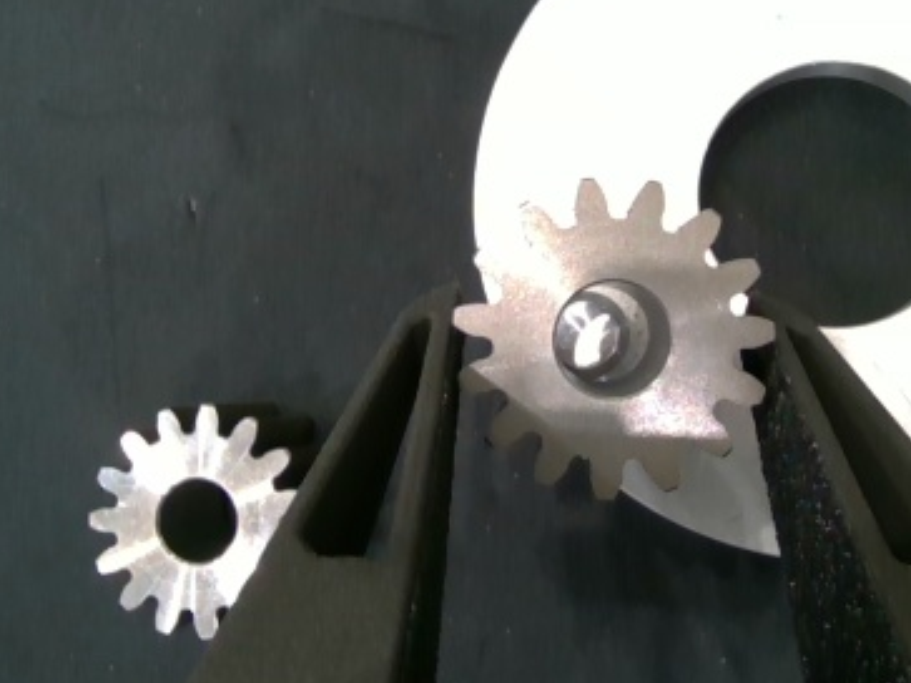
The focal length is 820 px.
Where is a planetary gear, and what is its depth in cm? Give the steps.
Pixel: (197, 463)
Edges: (125, 605), (234, 428)
Apparent span = √((234 − 125)² + (605 − 428)²) = 208 px
Physical span ≈ 3.8 cm
Distance = focal length × physical span / apparent span = 820 × 3.8 / 208 = 15.0 cm
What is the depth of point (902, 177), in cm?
16.3
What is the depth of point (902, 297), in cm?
16.1
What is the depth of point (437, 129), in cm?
17.2
